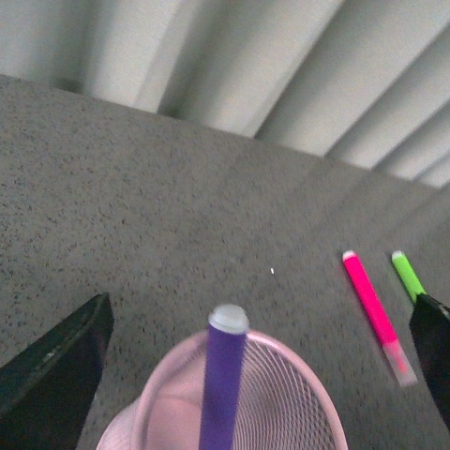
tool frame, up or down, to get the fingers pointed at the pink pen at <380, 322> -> Down.
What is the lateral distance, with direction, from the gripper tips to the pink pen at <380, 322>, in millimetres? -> 142 mm right.
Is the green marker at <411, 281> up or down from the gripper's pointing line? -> Down.
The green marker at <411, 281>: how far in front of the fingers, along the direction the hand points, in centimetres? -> 26.6 cm.
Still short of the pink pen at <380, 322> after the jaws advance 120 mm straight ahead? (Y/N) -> Y.
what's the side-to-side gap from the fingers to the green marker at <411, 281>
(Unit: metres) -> 0.207 m right.
